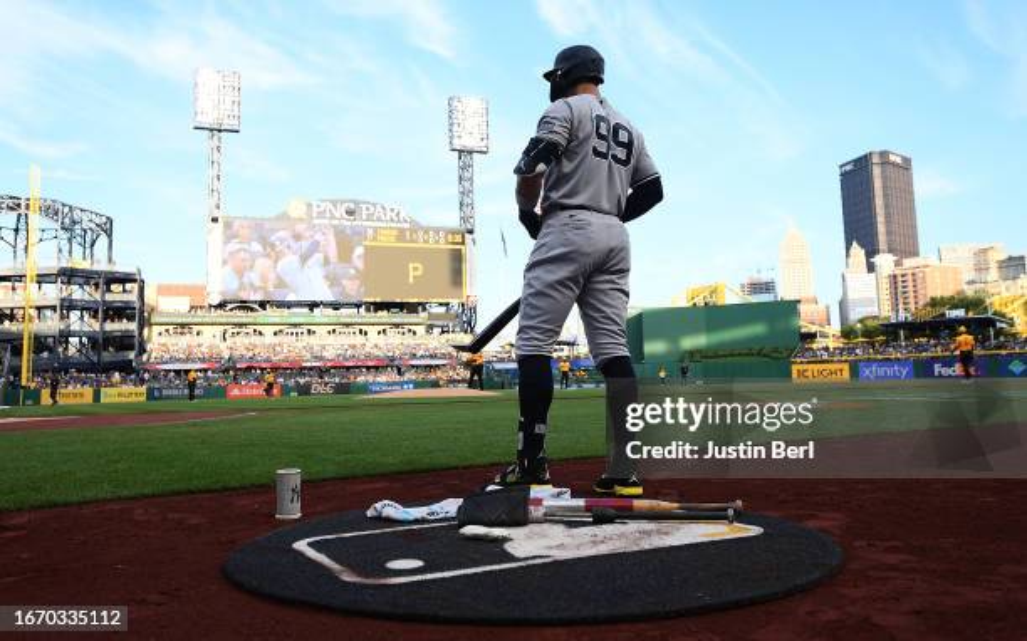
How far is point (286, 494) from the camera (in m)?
3.668
